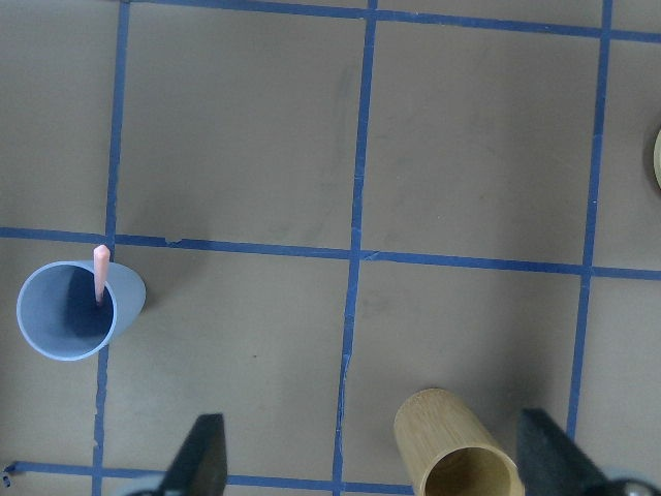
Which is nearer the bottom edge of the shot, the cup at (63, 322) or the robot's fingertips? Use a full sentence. The robot's fingertips are nearer the bottom of the shot than the cup at (63, 322).
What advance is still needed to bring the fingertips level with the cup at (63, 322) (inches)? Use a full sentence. The along-axis distance from the fingertips to the cup at (63, 322) works out to 10.2 in.
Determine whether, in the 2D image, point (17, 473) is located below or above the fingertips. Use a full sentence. Point (17, 473) appears below the fingertips in the 2D image.
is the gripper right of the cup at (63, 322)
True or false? true
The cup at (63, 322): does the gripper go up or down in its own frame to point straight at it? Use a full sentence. In the gripper's own frame, pointing straight at the cup at (63, 322) requires the gripper to move down.
